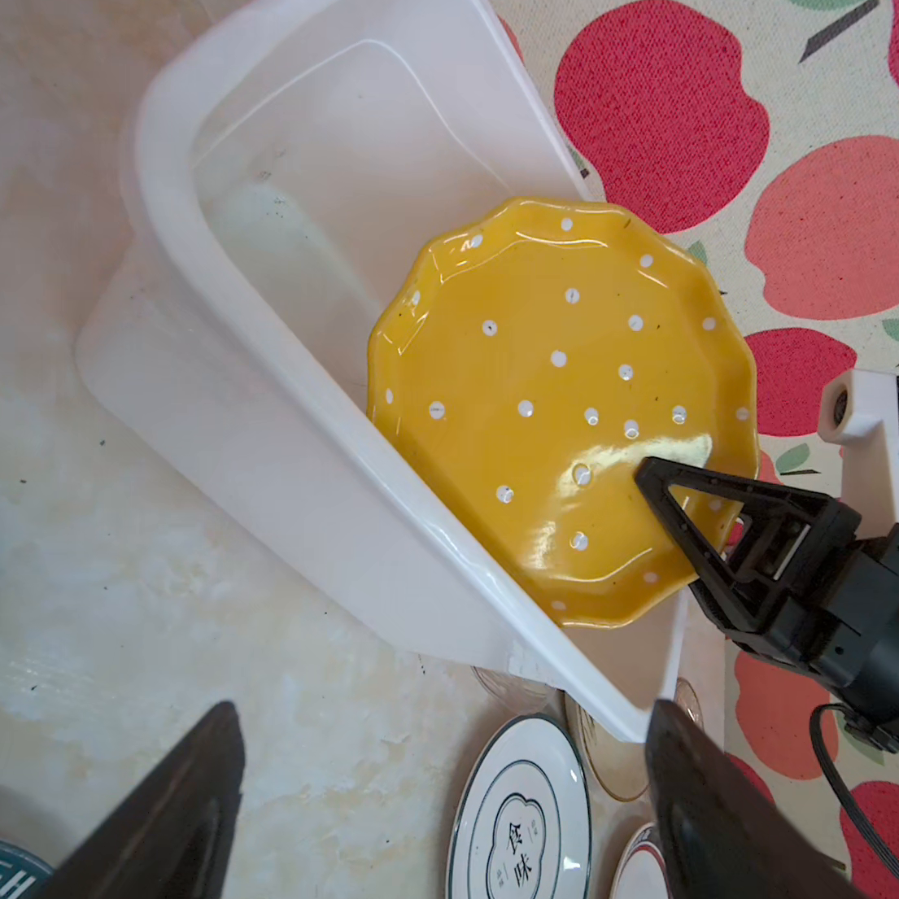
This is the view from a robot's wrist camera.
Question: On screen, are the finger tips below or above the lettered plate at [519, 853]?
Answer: Above

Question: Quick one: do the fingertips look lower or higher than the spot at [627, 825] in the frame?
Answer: Higher

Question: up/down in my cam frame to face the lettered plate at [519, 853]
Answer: Down

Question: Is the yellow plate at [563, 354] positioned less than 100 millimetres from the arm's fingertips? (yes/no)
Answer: No

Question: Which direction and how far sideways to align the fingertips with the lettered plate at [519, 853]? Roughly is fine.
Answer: Right 62 millimetres

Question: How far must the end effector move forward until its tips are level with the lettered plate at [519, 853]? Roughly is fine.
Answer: 179 millimetres

